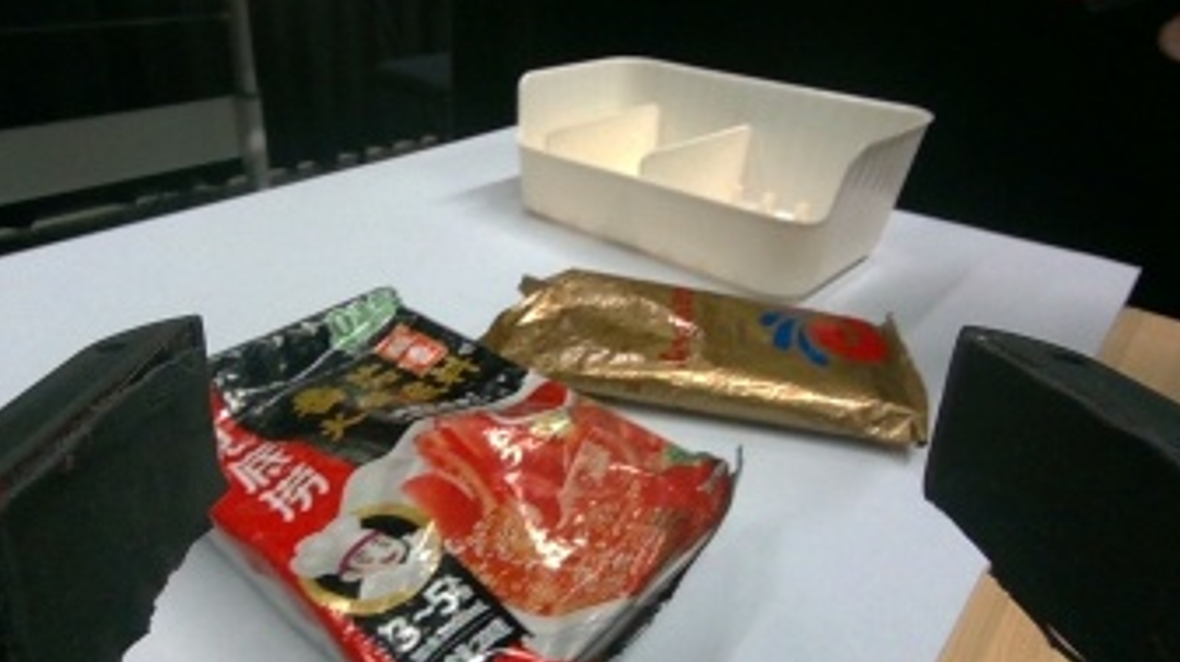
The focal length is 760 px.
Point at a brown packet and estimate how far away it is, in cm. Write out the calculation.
Position in the image: (695, 352)
Edge pixels: (499, 318), (920, 387)
Span in pixels = sqrt((920 - 499)^2 + (387 - 318)^2) = 427 px
Real span ≈ 18.6 cm
Depth = focal length * real span / span in pixels = 760 * 18.6 / 427 = 33.1 cm
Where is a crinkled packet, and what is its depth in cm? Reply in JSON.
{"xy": [470, 523], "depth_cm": 22.2}
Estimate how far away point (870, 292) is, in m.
0.450
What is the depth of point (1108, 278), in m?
0.475
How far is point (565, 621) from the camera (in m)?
0.200
